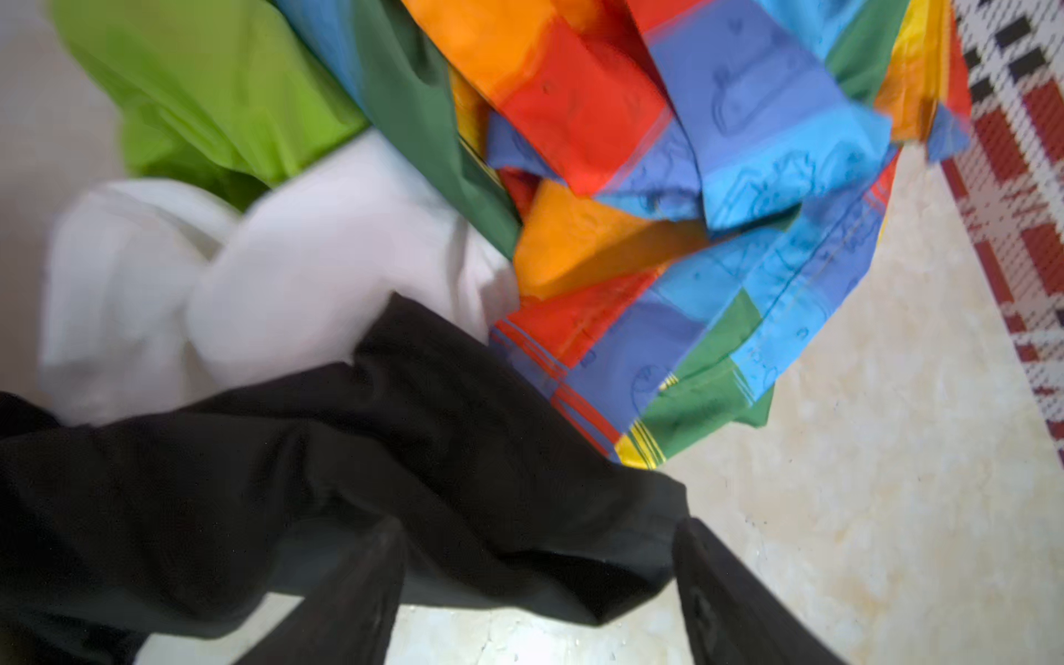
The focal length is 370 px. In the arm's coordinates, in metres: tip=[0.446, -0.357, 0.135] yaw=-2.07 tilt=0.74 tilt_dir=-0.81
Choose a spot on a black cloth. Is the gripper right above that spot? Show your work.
Black cloth: at (190, 509)
Going straight down, the gripper lands at: (477, 479)
Offset right in the image ≈ -0.090 m
Offset up in the image ≈ 0.007 m, ignoring height (the point only appears below the landing spot because of the viewpoint)
Image right, in the arm's axes = (cos(yaw), sin(yaw)) = (cos(-2.07), sin(-2.07)) = (-0.479, -0.878)
Image up, in the arm's axes = (-sin(yaw), cos(yaw)) = (0.878, -0.479)
Move = offset right · image right + offset up · image up = -0.090 · (-0.479, -0.878) + 0.007 · (0.878, -0.479) = (0.049, 0.076) m
Target = tip + move = (0.446, -0.357) + (0.049, 0.076) = (0.495, -0.281) m
Distance to move = √(0.049² + 0.076²) = 0.090 m
Lined up (within 0.02 m)? 0.090 ≥ 0.02, so no
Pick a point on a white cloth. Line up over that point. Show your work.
White cloth: at (168, 326)
Going straight down, the gripper lands at: (477, 479)
Offset right in the image ≈ -0.119 m
Offset up in the image ≈ 0.060 m
Image right, in the arm's axes = (cos(yaw), sin(yaw)) = (cos(-2.07), sin(-2.07)) = (-0.479, -0.878)
Image up, in the arm's axes = (-sin(yaw), cos(yaw)) = (0.878, -0.479)
Move = offset right · image right + offset up · image up = -0.119 · (-0.479, -0.878) + 0.060 · (0.878, -0.479) = (0.110, 0.076) m
Target = tip + move = (0.446, -0.357) + (0.110, 0.076) = (0.556, -0.281) m
Distance to move = √(0.110² + 0.076²) = 0.134 m
Lined up to begin with (within 0.02 m)? 0.134 ≥ 0.02, so no
